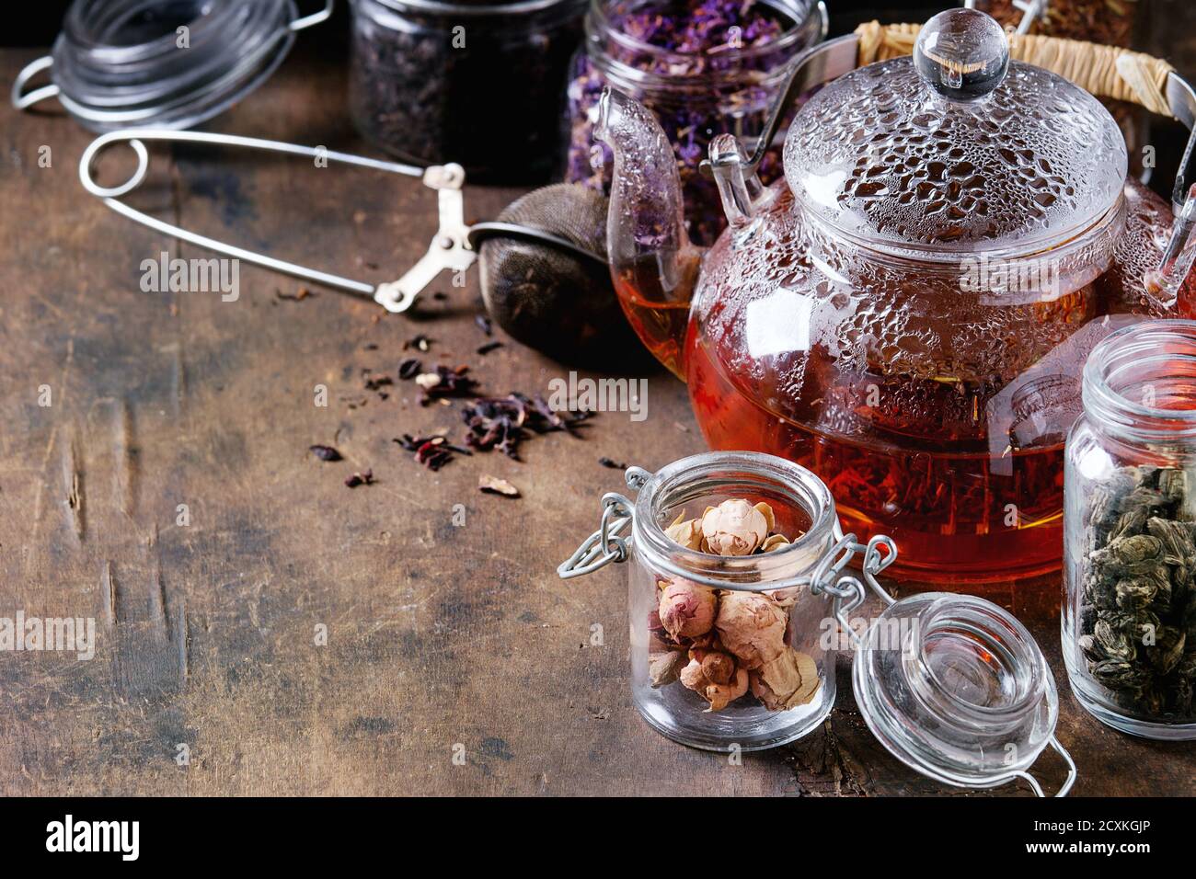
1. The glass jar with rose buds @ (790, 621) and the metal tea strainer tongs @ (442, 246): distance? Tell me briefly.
approx 22.2cm
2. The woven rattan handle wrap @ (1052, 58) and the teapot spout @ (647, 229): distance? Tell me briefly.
approx 12.9cm
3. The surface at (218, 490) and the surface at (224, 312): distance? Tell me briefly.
approx 9.2cm
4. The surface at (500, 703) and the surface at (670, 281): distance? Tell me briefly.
approx 12.9cm
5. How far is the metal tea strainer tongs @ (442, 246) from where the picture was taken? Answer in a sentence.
I'd estimate 72.4cm.
